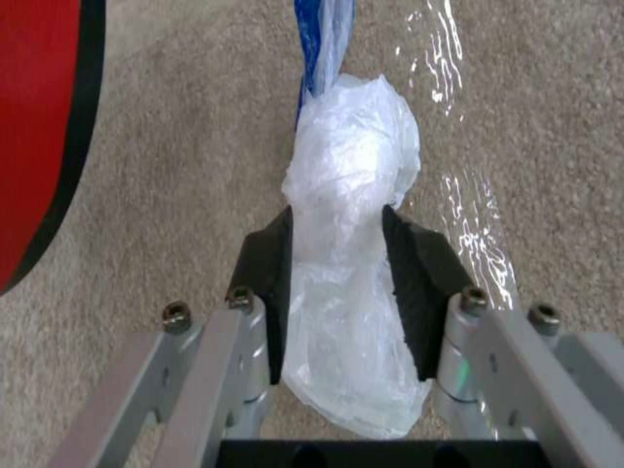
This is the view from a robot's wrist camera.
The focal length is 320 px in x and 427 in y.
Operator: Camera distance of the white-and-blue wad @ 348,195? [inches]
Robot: Roughly 5.1 inches.
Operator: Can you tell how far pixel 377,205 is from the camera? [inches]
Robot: Roughly 5.2 inches.
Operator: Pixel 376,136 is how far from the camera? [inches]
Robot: Roughly 5.3 inches.
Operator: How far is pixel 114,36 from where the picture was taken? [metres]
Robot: Roughly 0.253 metres.
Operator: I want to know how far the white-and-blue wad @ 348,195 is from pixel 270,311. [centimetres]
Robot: Roughly 5.9 centimetres.
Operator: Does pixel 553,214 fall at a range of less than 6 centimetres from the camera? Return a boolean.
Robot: False
